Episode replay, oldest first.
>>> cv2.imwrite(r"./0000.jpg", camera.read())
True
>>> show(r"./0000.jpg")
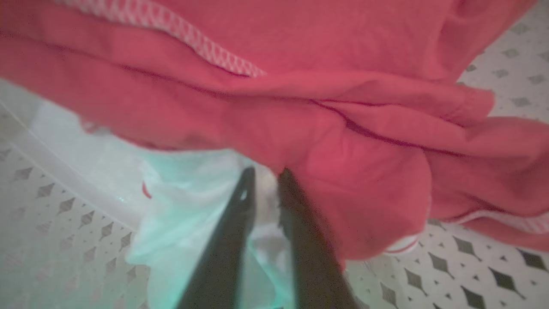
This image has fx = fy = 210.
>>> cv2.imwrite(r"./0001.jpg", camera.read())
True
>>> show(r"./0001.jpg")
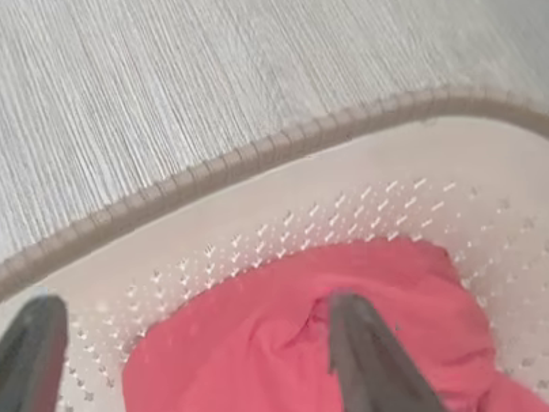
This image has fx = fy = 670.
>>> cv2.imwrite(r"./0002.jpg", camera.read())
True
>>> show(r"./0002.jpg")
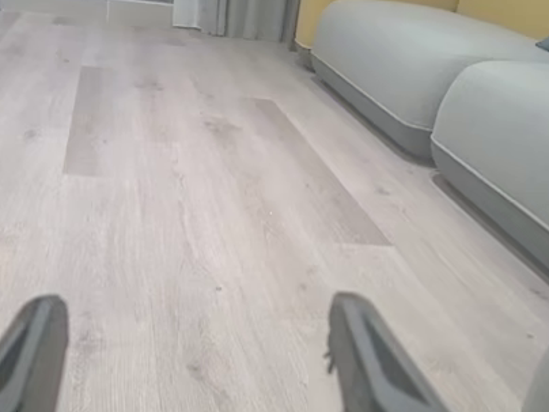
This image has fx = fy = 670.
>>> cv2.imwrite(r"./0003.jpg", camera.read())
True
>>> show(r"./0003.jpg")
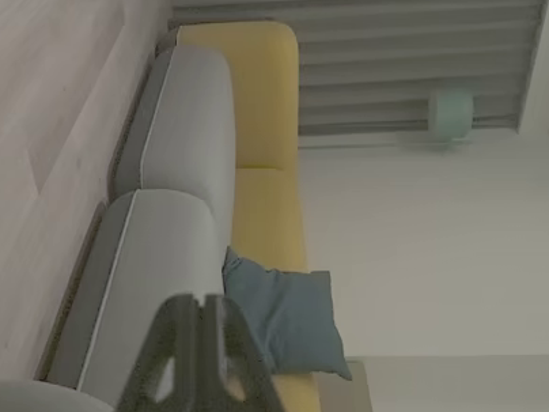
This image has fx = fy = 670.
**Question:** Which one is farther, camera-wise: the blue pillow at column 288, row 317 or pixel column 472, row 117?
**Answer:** That's pixel column 472, row 117.

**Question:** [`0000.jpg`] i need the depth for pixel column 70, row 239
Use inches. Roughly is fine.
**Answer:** It's about 4in away.

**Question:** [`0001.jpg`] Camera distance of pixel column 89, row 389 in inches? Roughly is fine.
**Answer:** That's 12in.

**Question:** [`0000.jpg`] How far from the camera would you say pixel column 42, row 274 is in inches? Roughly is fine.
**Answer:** 4in or so.

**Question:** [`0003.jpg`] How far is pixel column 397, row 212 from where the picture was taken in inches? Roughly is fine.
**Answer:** About 135in.

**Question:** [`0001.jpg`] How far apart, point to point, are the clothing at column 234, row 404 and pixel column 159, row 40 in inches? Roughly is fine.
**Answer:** roughly 10in

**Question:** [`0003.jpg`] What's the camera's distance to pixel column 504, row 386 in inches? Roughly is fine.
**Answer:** Roughly 107in from the viewpoint.

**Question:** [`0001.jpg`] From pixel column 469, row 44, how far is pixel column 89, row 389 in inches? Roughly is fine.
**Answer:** I'd say 13in.

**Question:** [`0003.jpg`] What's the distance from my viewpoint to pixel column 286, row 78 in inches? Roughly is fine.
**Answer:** Estimated at 118in.

